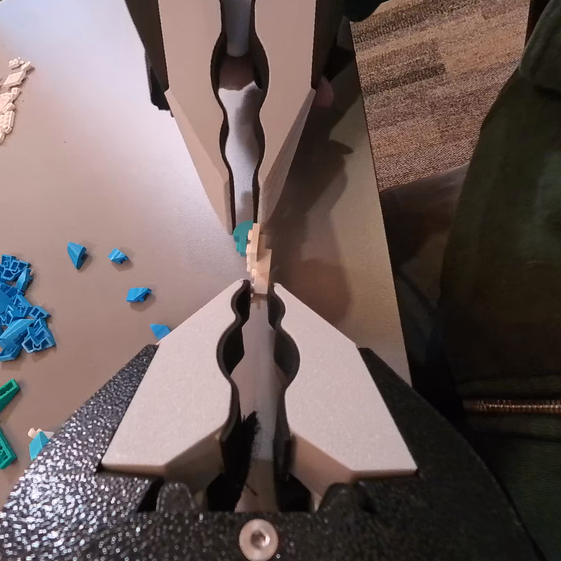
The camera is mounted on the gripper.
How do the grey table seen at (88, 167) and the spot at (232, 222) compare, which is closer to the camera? The spot at (232, 222).
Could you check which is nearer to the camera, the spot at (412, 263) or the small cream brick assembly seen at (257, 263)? The small cream brick assembly seen at (257, 263).
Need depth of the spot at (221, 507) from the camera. 4.8in.
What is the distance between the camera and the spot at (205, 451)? 2.5in.
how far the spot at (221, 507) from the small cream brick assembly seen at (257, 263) 4.2in.
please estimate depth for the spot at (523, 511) 5.1in.
